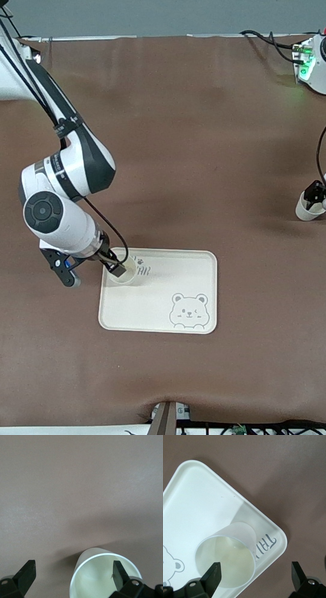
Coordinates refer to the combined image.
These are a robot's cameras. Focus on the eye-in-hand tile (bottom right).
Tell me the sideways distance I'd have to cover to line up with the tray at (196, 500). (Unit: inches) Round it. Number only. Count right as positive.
-4

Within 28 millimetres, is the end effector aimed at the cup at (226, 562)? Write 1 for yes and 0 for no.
0

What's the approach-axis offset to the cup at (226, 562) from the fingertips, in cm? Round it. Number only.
4

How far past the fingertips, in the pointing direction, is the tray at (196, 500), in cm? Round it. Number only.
7

